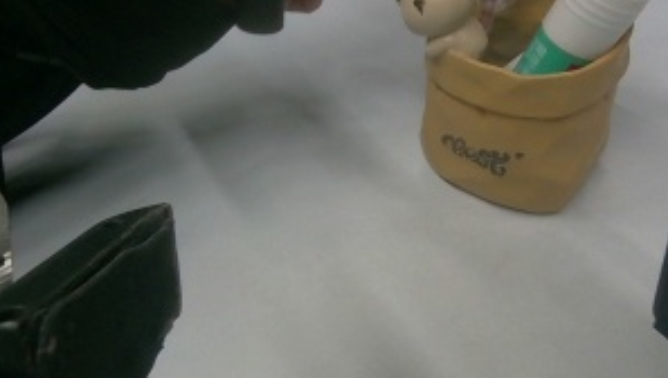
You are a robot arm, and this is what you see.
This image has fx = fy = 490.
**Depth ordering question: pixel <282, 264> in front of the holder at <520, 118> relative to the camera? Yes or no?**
no

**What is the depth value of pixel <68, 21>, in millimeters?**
Pixel <68, 21> sits about 210 millimeters away.

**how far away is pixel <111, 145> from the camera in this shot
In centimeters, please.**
Pixel <111, 145> sits about 34.3 centimeters away.

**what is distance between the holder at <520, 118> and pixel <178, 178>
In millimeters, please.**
Around 204 millimeters, point to point.

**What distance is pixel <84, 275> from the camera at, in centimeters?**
It's roughly 6.7 centimeters from the lens.

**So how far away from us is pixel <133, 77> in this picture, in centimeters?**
Maybe 23.8 centimeters.

